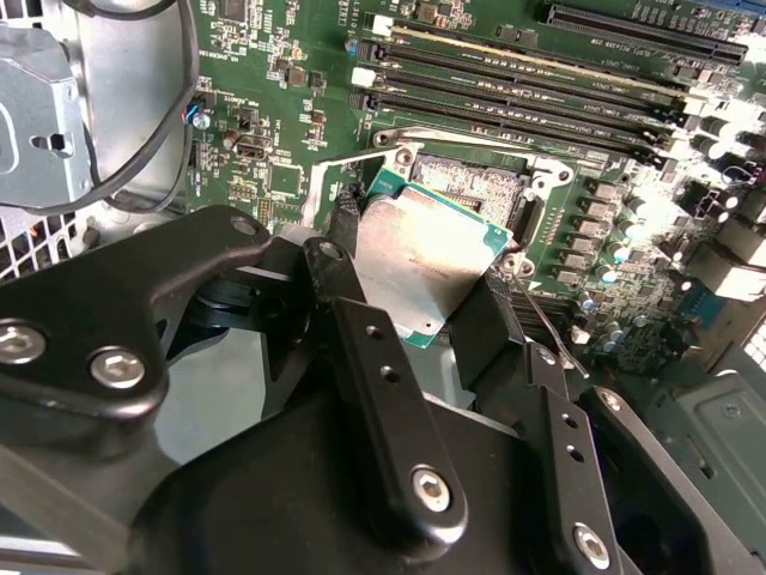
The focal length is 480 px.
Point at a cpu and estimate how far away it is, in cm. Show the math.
Pixel: (431, 240)
Edge pixels: (358, 233), (468, 291)
Span in the image = sqrt((468 - 358)^2 + (291 - 233)^2) = 124 px
Actual span ≈ 4.0 cm
Distance from the camera = focal length * actual span / span in the image = 480 * 4.0 / 124 = 15.5 cm
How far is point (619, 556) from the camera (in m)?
0.07
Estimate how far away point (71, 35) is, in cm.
21.5
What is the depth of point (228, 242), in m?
0.10
